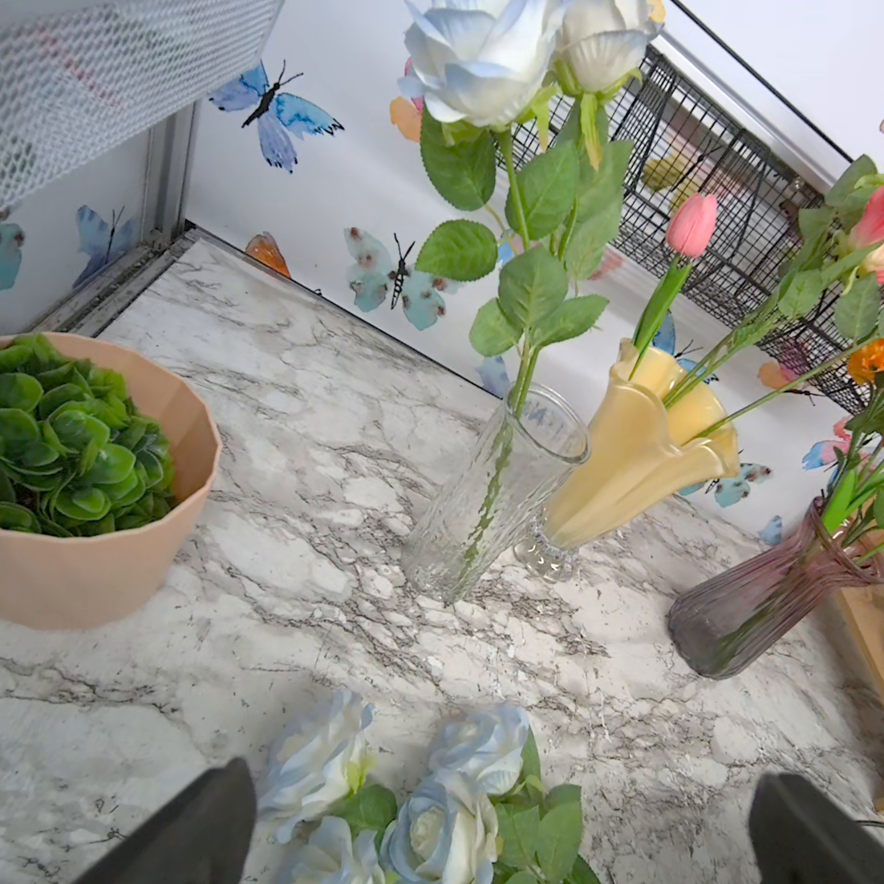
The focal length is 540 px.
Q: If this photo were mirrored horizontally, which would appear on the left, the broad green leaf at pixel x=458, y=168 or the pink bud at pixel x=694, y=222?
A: the pink bud
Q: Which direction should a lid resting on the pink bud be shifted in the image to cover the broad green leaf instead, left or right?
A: left
